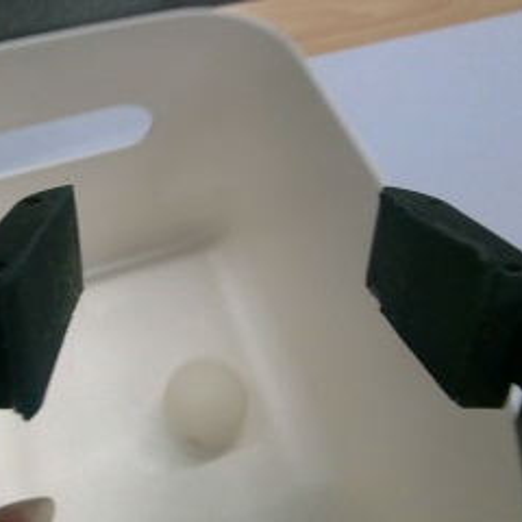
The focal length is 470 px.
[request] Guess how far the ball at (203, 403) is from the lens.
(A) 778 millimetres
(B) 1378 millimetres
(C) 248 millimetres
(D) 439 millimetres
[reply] C
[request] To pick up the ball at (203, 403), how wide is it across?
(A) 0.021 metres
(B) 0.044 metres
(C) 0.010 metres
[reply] B
